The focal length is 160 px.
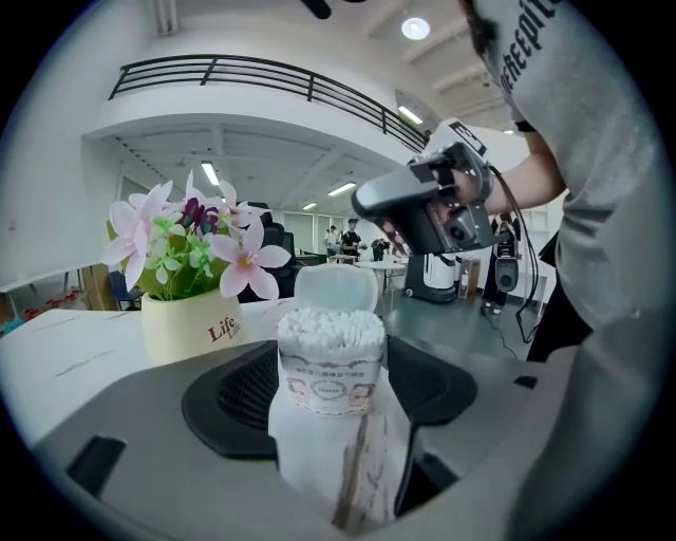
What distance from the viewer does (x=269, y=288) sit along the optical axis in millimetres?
131

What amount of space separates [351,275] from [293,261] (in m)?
1.55

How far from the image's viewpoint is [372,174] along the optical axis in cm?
333.6

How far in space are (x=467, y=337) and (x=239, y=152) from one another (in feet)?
13.38

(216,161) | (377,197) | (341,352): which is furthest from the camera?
(216,161)

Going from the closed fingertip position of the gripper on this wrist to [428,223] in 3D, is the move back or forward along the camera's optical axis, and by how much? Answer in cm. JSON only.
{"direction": "forward", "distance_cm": 4.5}

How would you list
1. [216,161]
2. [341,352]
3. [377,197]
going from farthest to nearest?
1. [216,161]
2. [377,197]
3. [341,352]

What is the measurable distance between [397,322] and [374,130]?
2.78 meters

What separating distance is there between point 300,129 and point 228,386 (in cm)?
237.5

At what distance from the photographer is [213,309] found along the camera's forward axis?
0.468 feet

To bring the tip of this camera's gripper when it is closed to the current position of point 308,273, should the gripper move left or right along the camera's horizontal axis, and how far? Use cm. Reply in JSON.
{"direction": "left", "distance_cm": 2.4}

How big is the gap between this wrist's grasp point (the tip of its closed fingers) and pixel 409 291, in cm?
250.1

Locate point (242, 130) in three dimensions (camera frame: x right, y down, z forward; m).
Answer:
(-1.322, -1.926, 1.646)

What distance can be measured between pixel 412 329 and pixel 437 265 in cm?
110.2

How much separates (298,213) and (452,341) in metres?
5.24

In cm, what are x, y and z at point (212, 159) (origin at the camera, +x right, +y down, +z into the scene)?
(-222.5, -194.6, 212.2)

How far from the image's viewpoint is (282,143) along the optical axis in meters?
2.10

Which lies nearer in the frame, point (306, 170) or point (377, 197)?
point (377, 197)

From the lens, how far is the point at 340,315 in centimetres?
8.9

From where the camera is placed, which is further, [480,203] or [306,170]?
[306,170]

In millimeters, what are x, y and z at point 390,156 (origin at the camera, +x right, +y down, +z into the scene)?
(908, -1834, 2282)

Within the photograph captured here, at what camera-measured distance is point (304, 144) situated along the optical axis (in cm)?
218.3

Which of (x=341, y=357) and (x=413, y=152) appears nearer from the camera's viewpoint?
(x=341, y=357)

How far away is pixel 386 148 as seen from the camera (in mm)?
2201

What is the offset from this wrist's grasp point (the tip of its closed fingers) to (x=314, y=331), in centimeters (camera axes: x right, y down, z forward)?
(-2.0, -1.8, -2.8)

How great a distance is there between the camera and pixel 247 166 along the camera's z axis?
8.660ft

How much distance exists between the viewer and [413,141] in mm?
2786
